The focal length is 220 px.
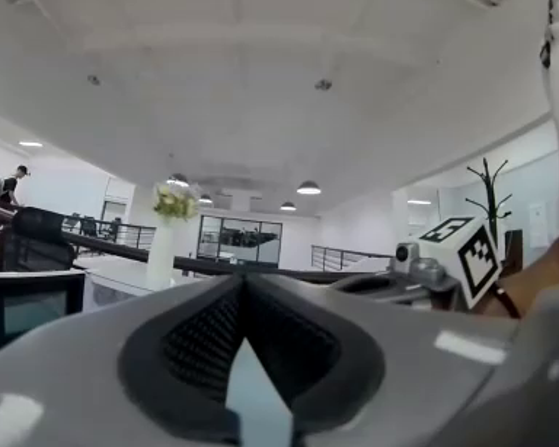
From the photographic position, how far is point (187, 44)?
2.05m

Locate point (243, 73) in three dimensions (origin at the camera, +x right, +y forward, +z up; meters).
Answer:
(-0.452, 2.624, 2.124)

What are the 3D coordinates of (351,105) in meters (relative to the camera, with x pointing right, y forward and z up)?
(1.244, 3.237, 1.855)

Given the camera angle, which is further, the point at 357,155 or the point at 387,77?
the point at 357,155

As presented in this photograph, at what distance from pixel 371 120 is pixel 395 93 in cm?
67.8

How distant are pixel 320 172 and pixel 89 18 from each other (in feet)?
17.96

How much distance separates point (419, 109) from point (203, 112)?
3.56m

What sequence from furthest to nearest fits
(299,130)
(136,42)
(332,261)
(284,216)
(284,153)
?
(284,216), (332,261), (284,153), (299,130), (136,42)

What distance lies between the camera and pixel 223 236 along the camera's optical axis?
23.663ft

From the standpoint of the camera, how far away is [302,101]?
318.4 centimetres

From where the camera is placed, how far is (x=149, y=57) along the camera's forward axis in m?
2.16

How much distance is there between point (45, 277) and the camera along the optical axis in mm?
412

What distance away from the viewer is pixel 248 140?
4308 millimetres

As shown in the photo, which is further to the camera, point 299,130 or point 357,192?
point 357,192

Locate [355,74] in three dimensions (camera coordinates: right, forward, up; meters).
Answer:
(1.169, 2.632, 2.015)

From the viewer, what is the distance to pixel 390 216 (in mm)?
4186

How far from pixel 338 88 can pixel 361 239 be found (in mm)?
3325

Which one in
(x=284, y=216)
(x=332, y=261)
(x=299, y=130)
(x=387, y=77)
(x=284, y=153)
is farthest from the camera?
(x=284, y=216)

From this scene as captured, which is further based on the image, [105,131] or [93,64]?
[105,131]

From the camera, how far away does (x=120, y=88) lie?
2.63m

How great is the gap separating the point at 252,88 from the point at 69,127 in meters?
3.09

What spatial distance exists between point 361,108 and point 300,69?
1.32 metres

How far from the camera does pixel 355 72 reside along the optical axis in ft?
8.47
